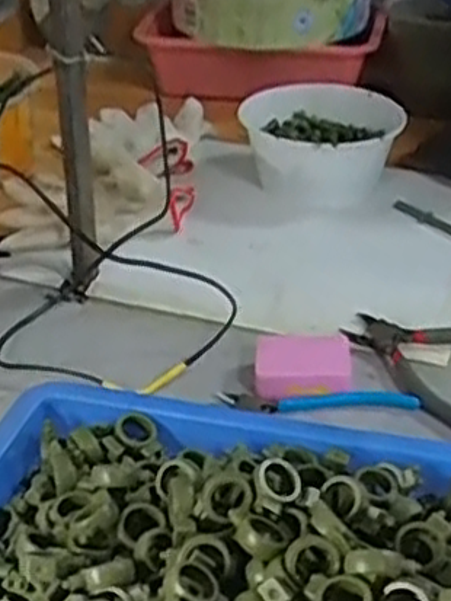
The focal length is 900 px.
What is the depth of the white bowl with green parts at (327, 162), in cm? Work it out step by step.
Endpoints: (238, 120), (407, 120)
Real span ≈ 18.9 cm
Span in pixels = 407 − 238 = 169 px
Distance from the camera = focal length × real span / span in pixels = 900 × 18.9 / 169 = 100.7 cm
